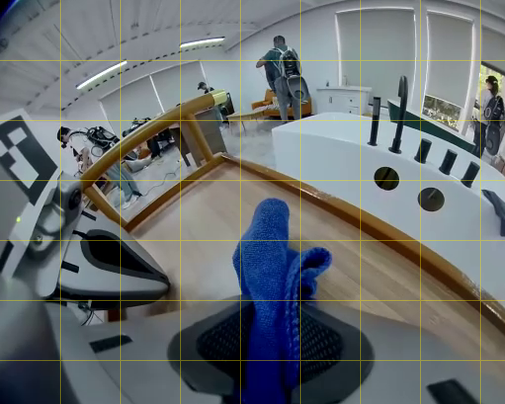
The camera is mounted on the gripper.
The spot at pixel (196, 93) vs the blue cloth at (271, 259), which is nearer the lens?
The blue cloth at (271, 259).
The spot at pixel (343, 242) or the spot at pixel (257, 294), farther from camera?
The spot at pixel (343, 242).
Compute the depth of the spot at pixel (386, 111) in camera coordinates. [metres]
About 2.13m.
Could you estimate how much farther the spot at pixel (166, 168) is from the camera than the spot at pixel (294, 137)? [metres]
About 2.04m.
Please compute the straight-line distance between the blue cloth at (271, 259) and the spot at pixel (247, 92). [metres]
About 5.40m.
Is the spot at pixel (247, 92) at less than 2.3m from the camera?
No.
